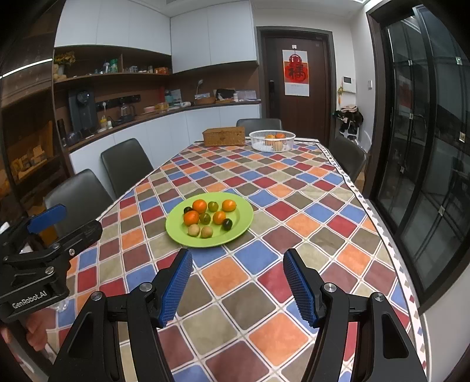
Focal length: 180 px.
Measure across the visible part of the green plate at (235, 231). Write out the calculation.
Actual size: about 21.8 cm
Edges: (165, 226), (253, 213)
Size in the image = sqrt((253 - 165)^2 + (226 - 213)^2) = 89 px
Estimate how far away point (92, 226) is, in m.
0.108
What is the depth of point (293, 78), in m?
1.882
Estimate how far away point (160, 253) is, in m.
0.367
